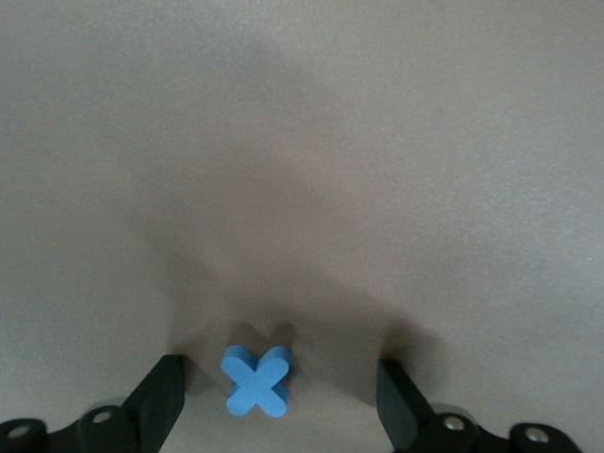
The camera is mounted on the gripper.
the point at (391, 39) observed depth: 12.1 cm
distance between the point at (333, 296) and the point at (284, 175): 4.5 cm
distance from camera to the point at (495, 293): 13.3 cm
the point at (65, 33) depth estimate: 12.7 cm
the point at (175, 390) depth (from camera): 14.4 cm
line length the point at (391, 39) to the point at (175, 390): 14.1 cm
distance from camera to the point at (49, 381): 15.3 cm
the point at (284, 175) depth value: 13.1 cm
